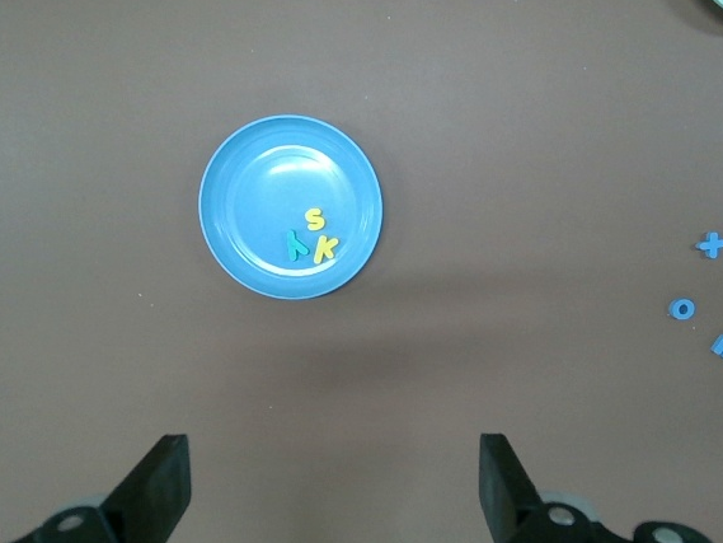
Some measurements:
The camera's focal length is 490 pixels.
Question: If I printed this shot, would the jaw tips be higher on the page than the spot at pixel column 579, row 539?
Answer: Yes.

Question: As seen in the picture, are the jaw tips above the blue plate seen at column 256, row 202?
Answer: No.

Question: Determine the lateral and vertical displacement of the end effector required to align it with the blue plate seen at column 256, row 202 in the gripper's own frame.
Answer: 11.3 centimetres to the left, 9.0 centimetres up.

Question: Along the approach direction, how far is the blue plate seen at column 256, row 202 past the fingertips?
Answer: 38.9 centimetres.

